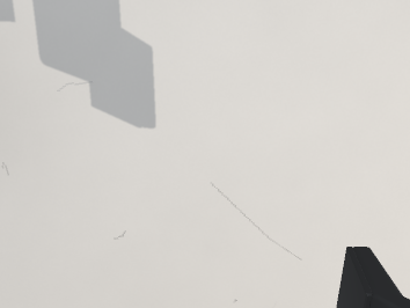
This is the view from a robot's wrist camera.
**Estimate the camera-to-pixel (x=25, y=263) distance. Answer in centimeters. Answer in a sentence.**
In this image, the depth of pixel (x=25, y=263) is roughly 18.9cm.

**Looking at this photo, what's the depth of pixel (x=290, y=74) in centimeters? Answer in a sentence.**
Seen from the camera, pixel (x=290, y=74) lies at a depth of 17.0cm.

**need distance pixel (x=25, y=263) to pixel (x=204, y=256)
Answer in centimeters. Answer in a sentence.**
The 3D distance between pixel (x=25, y=263) and pixel (x=204, y=256) comes to 6.5cm.

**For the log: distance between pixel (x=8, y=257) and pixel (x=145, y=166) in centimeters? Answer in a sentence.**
The estimated distance from pixel (x=145, y=166) to pixel (x=8, y=257) is 6.2cm.

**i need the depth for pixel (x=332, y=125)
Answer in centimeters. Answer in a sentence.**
Pixel (x=332, y=125) sits 17.5cm from the camera.

